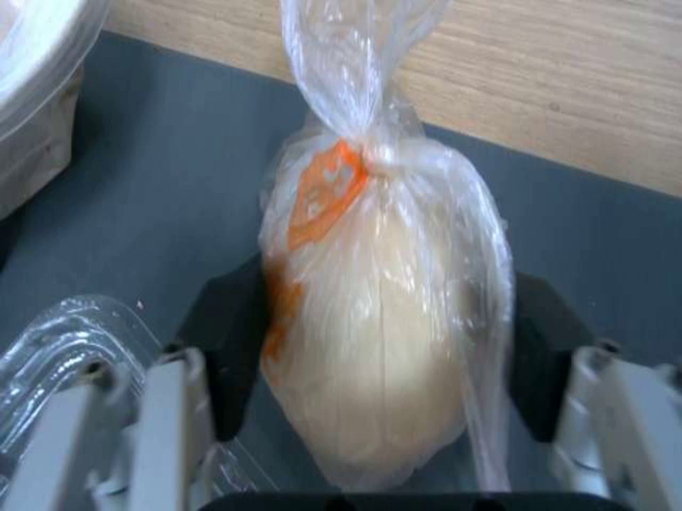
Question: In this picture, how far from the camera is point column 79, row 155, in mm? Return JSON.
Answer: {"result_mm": 172}

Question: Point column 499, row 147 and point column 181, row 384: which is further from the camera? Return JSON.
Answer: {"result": "point column 499, row 147"}

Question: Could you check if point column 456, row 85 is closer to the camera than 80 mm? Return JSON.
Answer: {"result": false}

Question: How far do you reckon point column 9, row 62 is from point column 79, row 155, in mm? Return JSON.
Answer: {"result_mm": 70}

